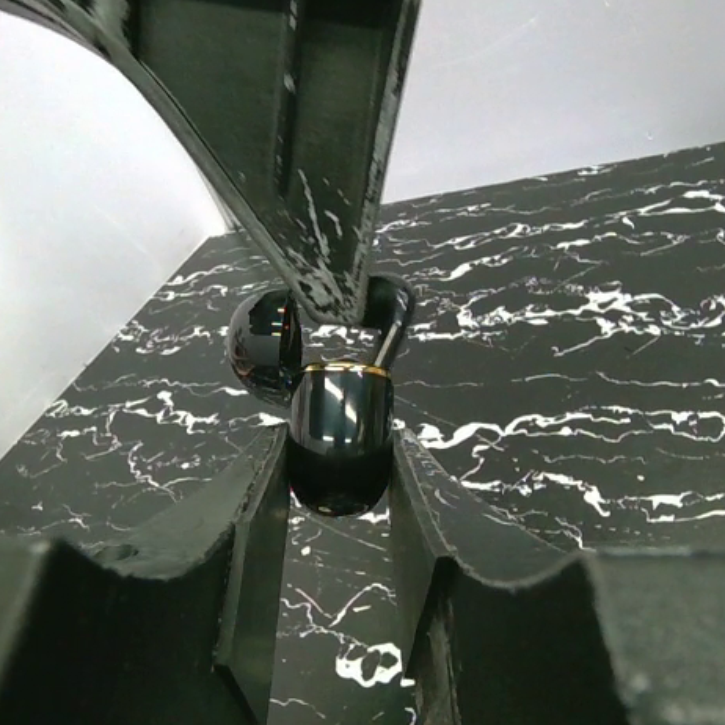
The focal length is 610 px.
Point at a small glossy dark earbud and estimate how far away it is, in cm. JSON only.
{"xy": [265, 328], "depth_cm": 13.2}
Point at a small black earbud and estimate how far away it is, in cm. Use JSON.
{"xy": [341, 399], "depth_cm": 12.5}
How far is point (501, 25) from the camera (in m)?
0.669
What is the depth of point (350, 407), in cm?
12.5
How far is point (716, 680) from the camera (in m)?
0.030
